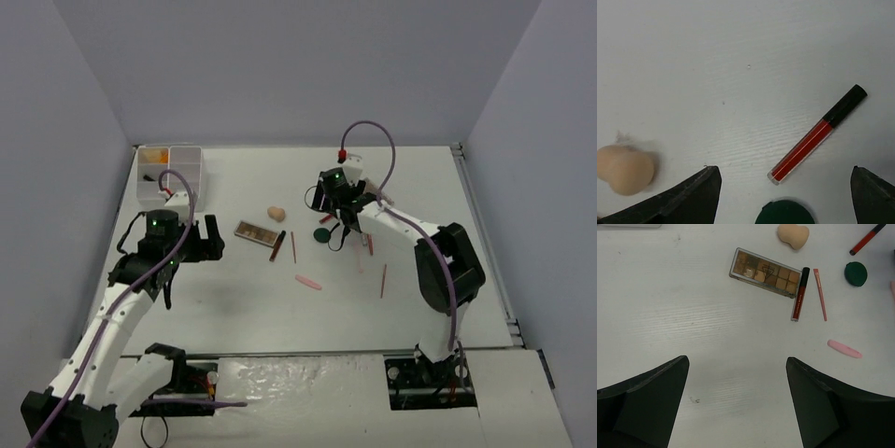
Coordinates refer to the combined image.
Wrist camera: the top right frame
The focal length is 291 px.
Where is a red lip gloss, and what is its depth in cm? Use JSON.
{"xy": [817, 134], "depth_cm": 23.1}
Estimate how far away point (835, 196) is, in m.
0.234
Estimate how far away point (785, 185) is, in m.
0.243
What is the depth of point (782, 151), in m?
0.244
